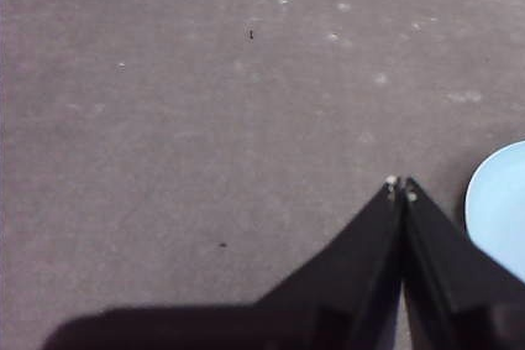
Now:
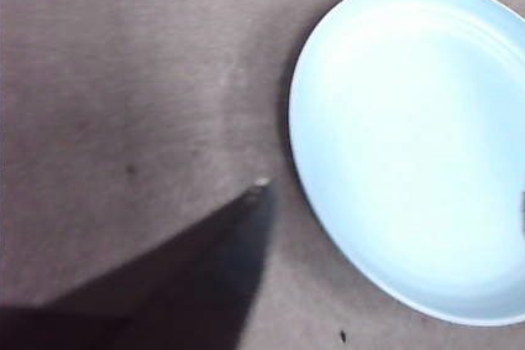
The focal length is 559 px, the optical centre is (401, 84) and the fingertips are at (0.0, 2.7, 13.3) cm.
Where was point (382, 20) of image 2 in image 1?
out of view
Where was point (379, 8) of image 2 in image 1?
out of view
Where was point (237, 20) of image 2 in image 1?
[424, 168]
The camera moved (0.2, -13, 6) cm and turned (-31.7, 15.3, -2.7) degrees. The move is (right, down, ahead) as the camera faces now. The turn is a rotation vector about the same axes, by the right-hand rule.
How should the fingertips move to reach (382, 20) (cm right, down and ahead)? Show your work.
In image 1: out of view, so can't triangulate
Depth ≈ 34.9 cm
Right of the camera = (x − centre x) × depth / focal length = (382 − 401) × 34.9 / 559 = -1.2 cm
Down from the camera = (y − centre y) × depth / focal length = (20 − 84) × 34.9 / 559 = -4.0 cm
From the fingertips = (right, down, depth) − fingertips = (-1.2, -4.0, 34.9) − (0.0, 2.7, 13.3) = (-1.2, -6.7, 21.6) cm
Between the fingers? no
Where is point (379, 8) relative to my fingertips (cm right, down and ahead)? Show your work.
In image 1: out of view, so can't triangulate
Depth ≈ 34.6 cm
Right of the camera = (x − centre x) × depth / focal length = (379 − 401) × 34.6 / 559 = -1.4 cm
Down from the camera = (y − centre y) × depth / focal length = (8 − 84) × 34.6 / 559 = -4.7 cm
From the fingertips = (right, down, depth) − fingertips = (-1.4, -4.7, 34.6) − (0.0, 2.7, 13.3) = (-1.4, -7.4, 21.3) cm
Between the fingers? no
